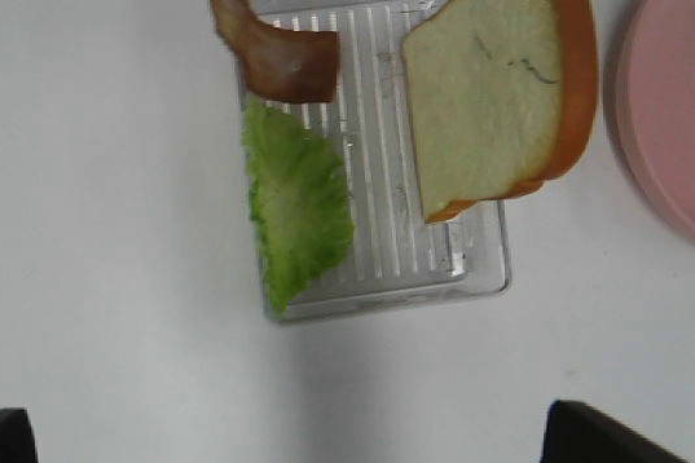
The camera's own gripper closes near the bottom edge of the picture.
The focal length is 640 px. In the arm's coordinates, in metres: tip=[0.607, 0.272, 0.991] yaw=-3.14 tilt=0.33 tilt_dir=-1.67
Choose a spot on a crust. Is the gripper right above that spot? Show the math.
Crust: pixel (577, 31)
Where the gripper would land: (263, 318)
Gap right in the picture ~ 0.117 m
Gap up in the picture ~ 0.126 m
Picture right, in the arm's axes = (cos(yaw), sin(yaw)) = (cos(-3.14), sin(-3.14)) = (-1.000, -0.002)
Picture up, in the arm's axes = (-sin(yaw), cos(yaw)) = (0.002, -1.000)
Move = gap right * picture right + gap up * picture up = 0.117 * (-1.000, -0.002) + 0.126 * (0.002, -1.000) = (-0.117, -0.126) m
New position = tip + move = (0.607, 0.272) + (-0.117, -0.126) = (0.490, 0.146) m
Distance to move = sqrt((-0.117)**2 + (-0.126)**2) = 0.172 m
Lined up (within 0.02 m)? 0.172 >= 0.02, so no
